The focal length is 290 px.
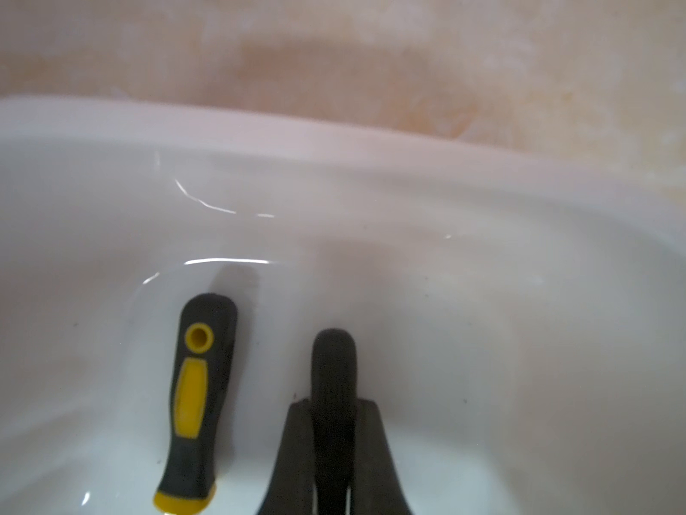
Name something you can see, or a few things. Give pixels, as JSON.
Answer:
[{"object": "shallow white plastic storage box", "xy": [314, 133]}]

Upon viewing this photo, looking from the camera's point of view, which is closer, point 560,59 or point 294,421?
point 294,421

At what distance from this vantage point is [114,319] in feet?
0.32

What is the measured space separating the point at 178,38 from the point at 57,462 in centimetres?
14.4

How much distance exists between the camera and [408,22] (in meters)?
0.11

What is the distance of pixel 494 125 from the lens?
0.11 m

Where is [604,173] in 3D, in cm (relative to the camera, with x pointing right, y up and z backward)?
(9.5, 2.9, -10.9)

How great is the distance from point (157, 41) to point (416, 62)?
0.10 metres

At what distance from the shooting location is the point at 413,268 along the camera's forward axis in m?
0.10

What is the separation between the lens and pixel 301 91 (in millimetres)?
105

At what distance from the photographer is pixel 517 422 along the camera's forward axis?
105mm

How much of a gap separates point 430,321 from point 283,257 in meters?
0.06

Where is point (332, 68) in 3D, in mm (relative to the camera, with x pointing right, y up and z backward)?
(-4, 66, -106)

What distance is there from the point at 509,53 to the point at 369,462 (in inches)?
5.35

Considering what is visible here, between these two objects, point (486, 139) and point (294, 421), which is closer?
point (294, 421)

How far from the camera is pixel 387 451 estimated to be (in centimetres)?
7.2

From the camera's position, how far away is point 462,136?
10.7 cm

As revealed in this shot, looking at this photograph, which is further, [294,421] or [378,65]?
[378,65]
